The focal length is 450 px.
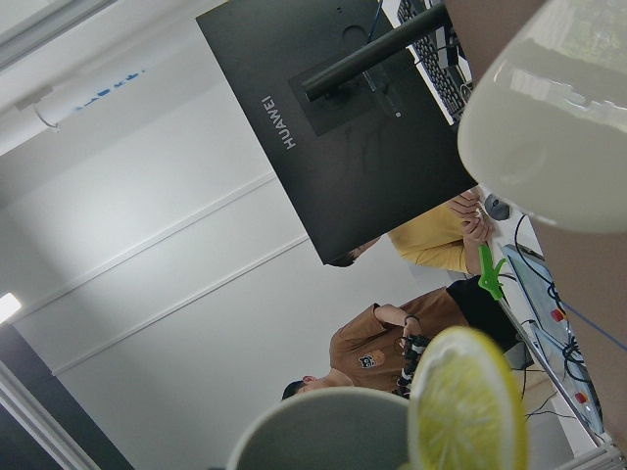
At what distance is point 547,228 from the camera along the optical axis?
2.377 feet

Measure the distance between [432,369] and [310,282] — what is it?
8.747 feet

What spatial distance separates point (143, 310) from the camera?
9.202 feet

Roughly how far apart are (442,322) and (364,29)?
1.506 meters

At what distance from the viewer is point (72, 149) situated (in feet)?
8.486

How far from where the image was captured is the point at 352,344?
2.115 meters

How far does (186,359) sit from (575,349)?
2.374 meters

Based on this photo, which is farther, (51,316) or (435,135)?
(51,316)

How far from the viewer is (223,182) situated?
8.715 ft

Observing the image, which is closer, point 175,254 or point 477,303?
point 477,303

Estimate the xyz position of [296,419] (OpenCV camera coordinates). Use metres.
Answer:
(-0.007, 0.069, 0.168)

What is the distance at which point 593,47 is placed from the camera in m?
0.129

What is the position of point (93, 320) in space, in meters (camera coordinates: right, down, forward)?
(-1.368, 0.540, 2.802)

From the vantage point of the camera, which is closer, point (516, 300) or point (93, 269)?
point (516, 300)

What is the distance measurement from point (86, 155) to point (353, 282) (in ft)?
5.709

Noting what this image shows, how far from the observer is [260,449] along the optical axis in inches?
6.36

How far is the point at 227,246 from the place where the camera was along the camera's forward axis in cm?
273.8
